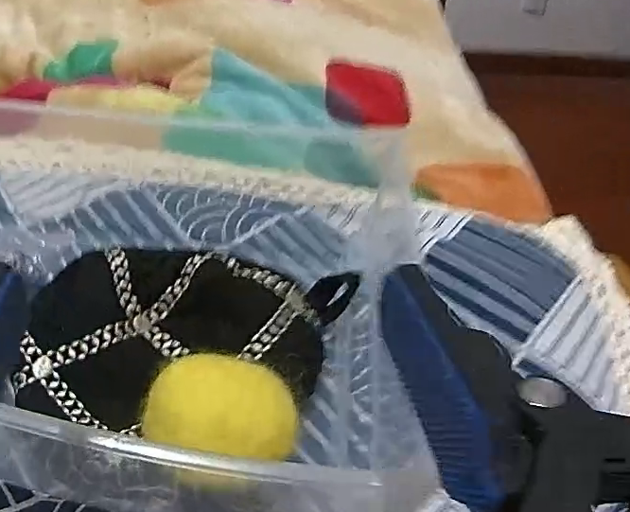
Which is farther away in this picture, the spot at pixel (x=623, y=490) or the spot at pixel (x=110, y=258)?
spot at pixel (x=110, y=258)
How far into the scene is the spot at pixel (x=534, y=358), counting from the camera? Report lengths in centimetres.
25.2
Need depth of the spot at pixel (x=455, y=300) from the camera. Report lengths in centimetres.
28.4
Which is further off, the spot at pixel (x=576, y=127) or the spot at pixel (x=228, y=485)?
spot at pixel (x=576, y=127)
Find the depth of the spot at pixel (x=613, y=71). Report lengths in centimetres.
181.4
